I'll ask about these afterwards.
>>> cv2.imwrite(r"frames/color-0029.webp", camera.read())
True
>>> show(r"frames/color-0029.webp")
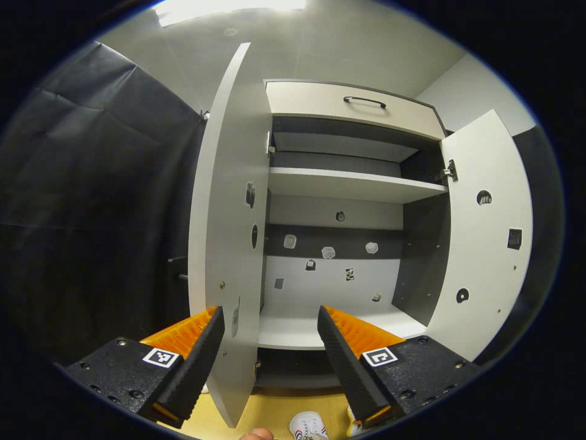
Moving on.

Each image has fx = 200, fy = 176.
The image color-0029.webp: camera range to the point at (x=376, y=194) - 21 inches
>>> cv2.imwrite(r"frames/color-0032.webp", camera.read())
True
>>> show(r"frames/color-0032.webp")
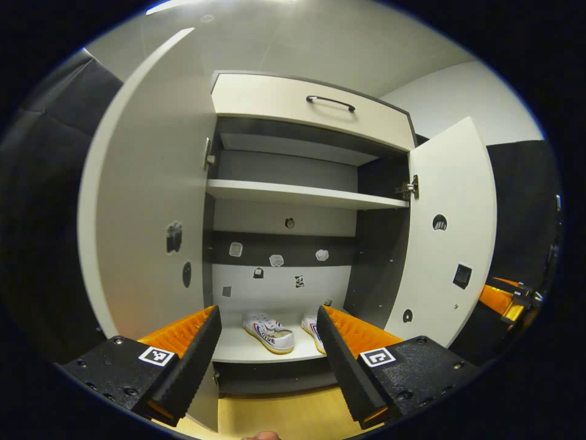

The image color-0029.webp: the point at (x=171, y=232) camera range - 25 inches
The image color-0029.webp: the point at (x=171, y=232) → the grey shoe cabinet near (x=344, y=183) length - 25 inches
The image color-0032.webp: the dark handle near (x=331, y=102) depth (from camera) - 14 inches
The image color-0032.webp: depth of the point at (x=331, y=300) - 27 inches
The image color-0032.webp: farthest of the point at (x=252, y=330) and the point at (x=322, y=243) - the point at (x=322, y=243)
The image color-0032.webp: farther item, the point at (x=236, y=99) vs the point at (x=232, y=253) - the point at (x=232, y=253)
